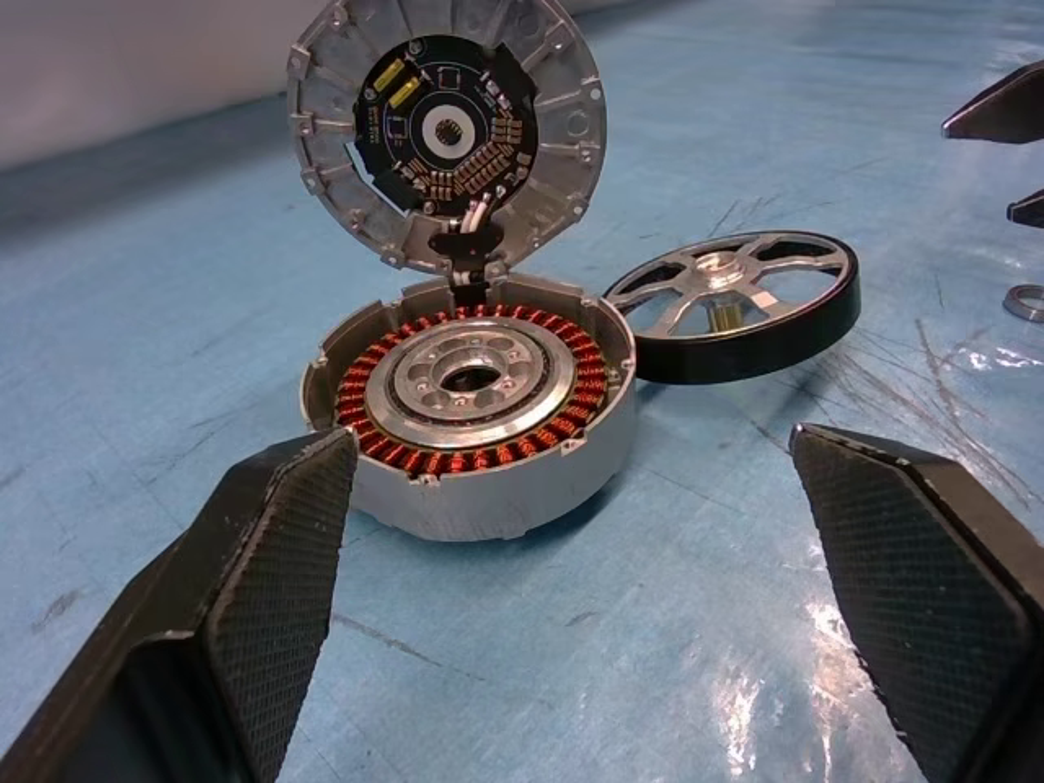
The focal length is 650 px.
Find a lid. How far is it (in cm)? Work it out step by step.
Location: (447, 118)
Edges: (296, 137), (604, 137)
Size in pixels = 604 - 296 = 308 px
Real size ≈ 8.4 cm
Depth = focal length × real size / size in pixels = 650 × 8.4 / 308 = 17.7 cm
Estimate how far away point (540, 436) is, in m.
0.161
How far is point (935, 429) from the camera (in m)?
0.191
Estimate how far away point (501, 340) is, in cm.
19.0
